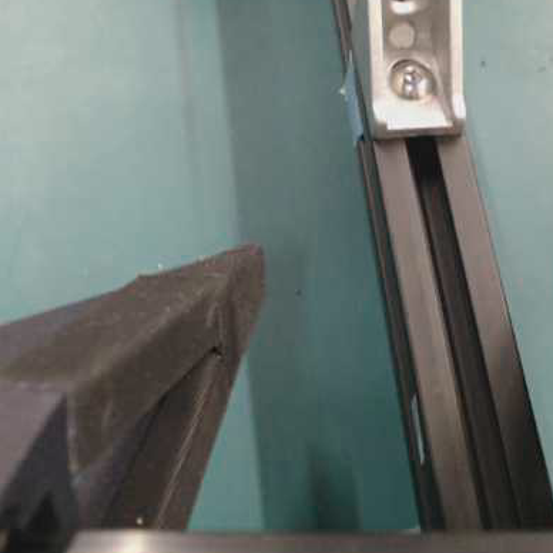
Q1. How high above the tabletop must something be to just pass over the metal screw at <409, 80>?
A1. 0.040m

